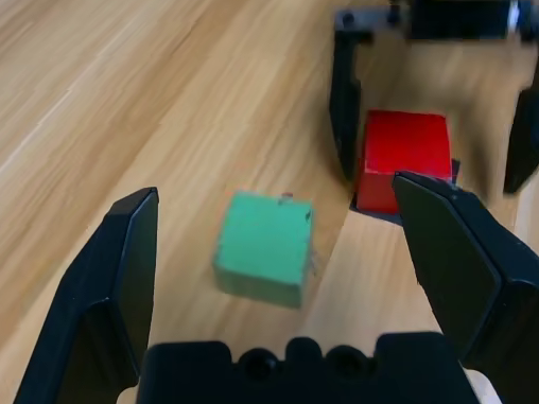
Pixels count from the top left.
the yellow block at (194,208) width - Yellow block not found
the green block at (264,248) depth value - 19 cm
